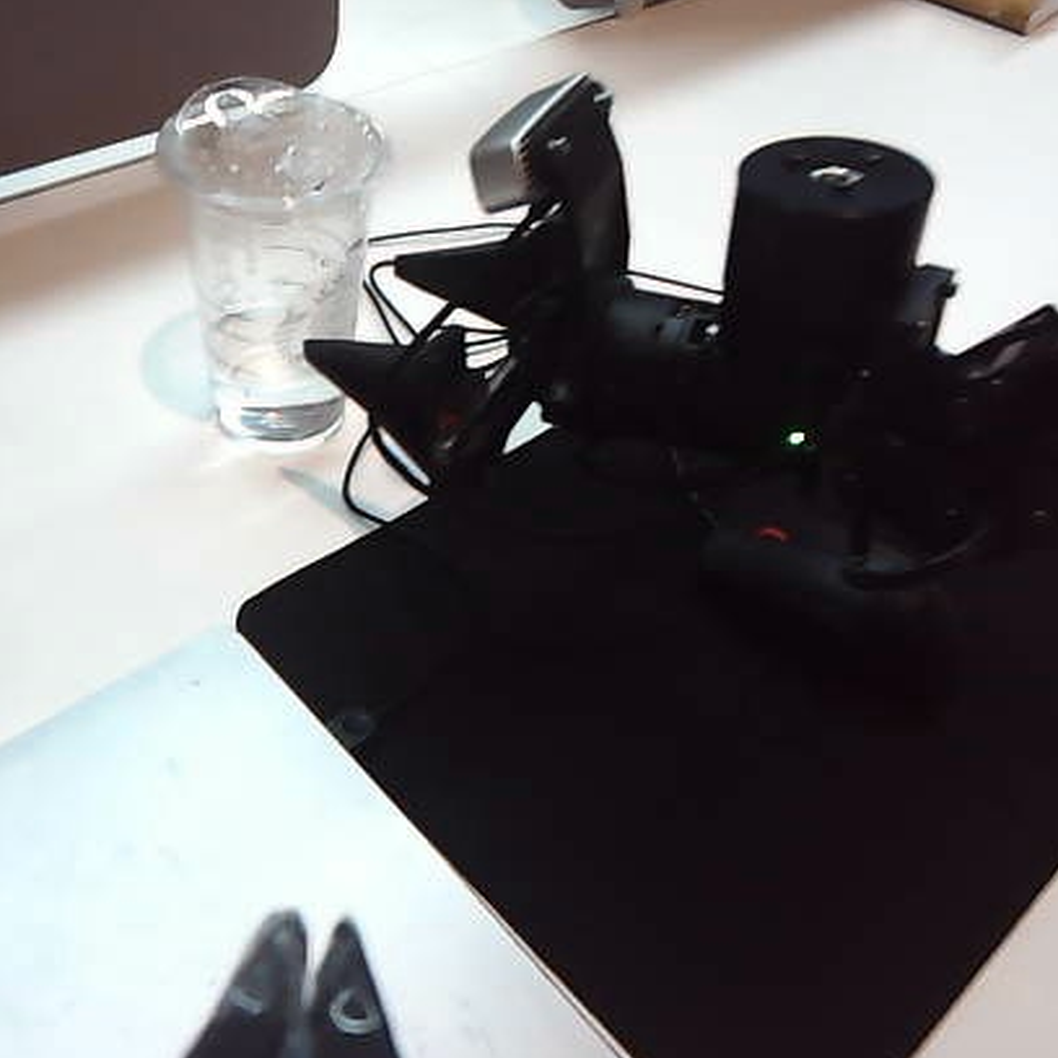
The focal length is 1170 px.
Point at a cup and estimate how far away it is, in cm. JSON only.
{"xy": [270, 255], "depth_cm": 47.8}
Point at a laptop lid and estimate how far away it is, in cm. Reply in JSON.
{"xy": [47, 906], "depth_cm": 37.9}
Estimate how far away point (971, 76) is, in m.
0.924
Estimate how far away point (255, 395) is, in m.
0.542
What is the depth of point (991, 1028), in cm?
39.1
